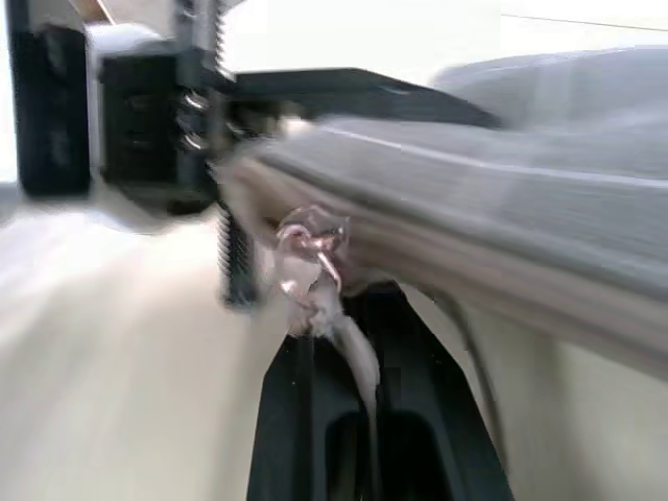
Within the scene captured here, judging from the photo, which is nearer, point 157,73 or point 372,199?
point 372,199

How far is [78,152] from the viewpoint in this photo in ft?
0.333

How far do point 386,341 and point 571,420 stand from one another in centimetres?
6.4

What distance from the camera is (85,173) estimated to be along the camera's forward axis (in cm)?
10.4

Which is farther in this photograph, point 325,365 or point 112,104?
point 112,104

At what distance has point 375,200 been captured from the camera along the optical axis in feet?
0.229

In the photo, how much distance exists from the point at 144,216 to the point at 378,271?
0.075m

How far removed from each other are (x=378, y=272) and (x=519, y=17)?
261 millimetres

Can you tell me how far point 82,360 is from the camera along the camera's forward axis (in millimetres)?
181

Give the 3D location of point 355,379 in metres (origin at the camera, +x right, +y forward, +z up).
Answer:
(0.004, 0.064, -0.020)

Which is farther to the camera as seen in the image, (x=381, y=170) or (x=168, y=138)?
(x=168, y=138)

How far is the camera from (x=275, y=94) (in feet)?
0.334

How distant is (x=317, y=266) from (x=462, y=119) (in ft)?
0.157

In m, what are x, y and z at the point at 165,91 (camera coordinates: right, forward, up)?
(-0.039, 0.097, 0.037)

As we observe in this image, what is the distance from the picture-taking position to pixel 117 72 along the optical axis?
0.095 meters

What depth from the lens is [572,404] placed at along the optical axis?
9.9 centimetres

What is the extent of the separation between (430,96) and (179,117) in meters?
0.059

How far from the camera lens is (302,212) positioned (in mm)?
74

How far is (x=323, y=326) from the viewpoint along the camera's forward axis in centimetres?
6.9

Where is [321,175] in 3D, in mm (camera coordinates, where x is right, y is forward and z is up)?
(-1, 74, 13)
